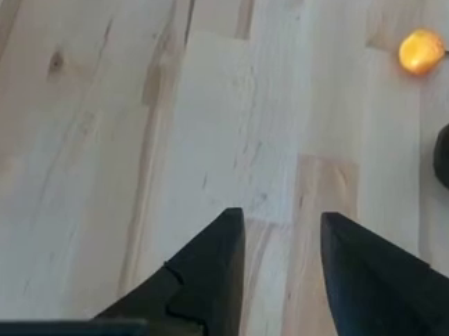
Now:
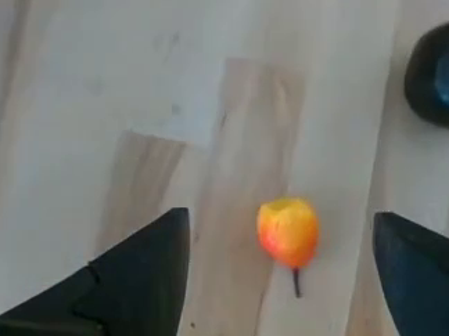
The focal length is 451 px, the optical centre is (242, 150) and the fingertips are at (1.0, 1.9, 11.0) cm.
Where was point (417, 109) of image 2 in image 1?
[447, 185]
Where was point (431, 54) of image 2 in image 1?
out of view
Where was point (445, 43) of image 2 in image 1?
out of view
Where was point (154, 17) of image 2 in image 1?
[242, 129]
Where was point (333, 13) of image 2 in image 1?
[371, 118]
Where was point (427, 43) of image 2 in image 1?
[447, 134]
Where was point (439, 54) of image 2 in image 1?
out of view
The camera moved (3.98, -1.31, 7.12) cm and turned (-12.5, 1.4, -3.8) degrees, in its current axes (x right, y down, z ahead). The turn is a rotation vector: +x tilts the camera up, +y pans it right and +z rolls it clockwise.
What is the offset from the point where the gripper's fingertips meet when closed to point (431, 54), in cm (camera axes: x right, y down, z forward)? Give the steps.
Same point in image 1: out of view, so can't triangulate
Estimated depth ≈ 21.0 cm
Right of the camera = (x - centre x) * depth / focal length = (431 - 242) * 21.0 / 451 = 8.8 cm
Down from the camera = (y - centre y) * depth / focal length = (54 - 150) * 21.0 / 451 = -4.5 cm
Offset = (right, down, depth) - fingertips = (8.8, -4.5, 21.0) - (1.0, 1.9, 11.0) = (7.8, -6.4, 10.0) cm
Would closing now pinch that exact spot? no
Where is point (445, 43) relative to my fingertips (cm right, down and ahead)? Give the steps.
Same point in image 1: out of view, so can't triangulate
Estimated depth ≈ 20.8 cm
Right of the camera ≈ 9.5 cm
Down from the camera ≈ -5.0 cm
Offset = (right, down, depth) - fingertips = (9.5, -5.0, 20.8) - (1.0, 1.9, 11.0) = (8.5, -6.9, 9.8) cm
Would closing now pinch that exact spot? no
